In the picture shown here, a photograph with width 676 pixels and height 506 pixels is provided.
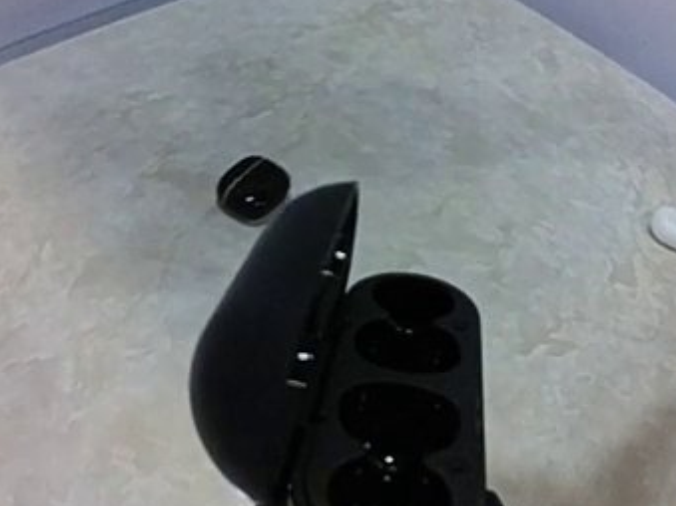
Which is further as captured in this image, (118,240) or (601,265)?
(601,265)

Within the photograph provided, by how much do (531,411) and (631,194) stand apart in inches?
10.96

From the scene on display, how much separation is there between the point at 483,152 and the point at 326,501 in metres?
0.553

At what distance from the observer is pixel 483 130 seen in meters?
0.621

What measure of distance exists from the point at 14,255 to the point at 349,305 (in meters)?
0.393

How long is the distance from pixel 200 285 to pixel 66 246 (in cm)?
9.8

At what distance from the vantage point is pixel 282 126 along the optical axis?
56.6cm

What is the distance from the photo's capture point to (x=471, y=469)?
8.3 cm

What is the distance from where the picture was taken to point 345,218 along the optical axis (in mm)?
107

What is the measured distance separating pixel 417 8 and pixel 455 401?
72.5 centimetres

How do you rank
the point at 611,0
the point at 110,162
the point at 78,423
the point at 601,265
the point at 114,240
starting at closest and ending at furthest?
the point at 78,423
the point at 114,240
the point at 110,162
the point at 601,265
the point at 611,0

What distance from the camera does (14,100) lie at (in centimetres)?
52.0

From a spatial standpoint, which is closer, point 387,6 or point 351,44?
point 351,44

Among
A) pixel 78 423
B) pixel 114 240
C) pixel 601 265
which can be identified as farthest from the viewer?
pixel 601 265

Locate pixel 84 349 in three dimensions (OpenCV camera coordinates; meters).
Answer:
(-0.156, 0.062, 0.400)

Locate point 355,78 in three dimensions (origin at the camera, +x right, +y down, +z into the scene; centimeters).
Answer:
(1.7, -16.6, 63.3)

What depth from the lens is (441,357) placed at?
0.105 m

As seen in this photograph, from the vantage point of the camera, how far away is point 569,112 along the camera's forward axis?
0.676 m

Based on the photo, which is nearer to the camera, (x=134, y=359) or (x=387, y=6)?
(x=134, y=359)

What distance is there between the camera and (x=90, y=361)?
0.397m

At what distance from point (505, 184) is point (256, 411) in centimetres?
52.9

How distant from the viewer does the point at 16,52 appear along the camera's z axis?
1.860ft

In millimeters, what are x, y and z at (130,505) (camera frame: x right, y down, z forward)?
(-114, 141, 348)
